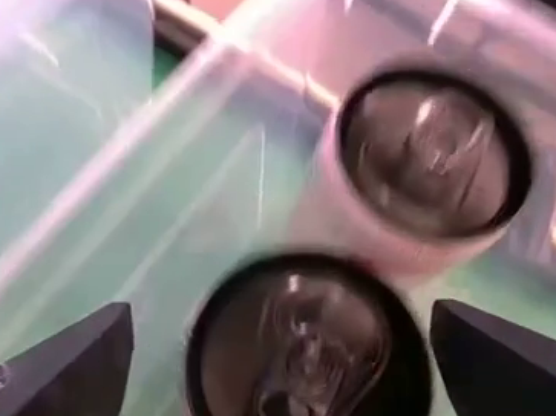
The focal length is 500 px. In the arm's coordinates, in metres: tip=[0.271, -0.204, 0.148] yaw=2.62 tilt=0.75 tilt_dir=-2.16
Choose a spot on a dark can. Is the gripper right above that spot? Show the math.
Dark can: at (308, 372)
Going straight down, the gripper lands at: (291, 337)
Error right in the image ~ 0.004 m
Error up in the image ~ -0.008 m
Image right, in the arm's axes = (cos(yaw), sin(yaw)) = (cos(2.62), sin(2.62)) = (-0.867, 0.498)
Image up, in the arm's axes = (-sin(yaw), cos(yaw)) = (-0.498, -0.867)
Move = error right * image right + error up * image up = 0.004 * (-0.867, 0.498) + (-0.008) * (-0.498, -0.867) = (0.001, 0.009) m
New position = tip + move = (0.271, -0.204) + (0.001, 0.009) = (0.272, -0.195) m
Length of the move = sqrt(0.001**2 + 0.009**2) = 0.009 m
Lined up (within 0.02 m)? 0.009 < 0.02, so yes
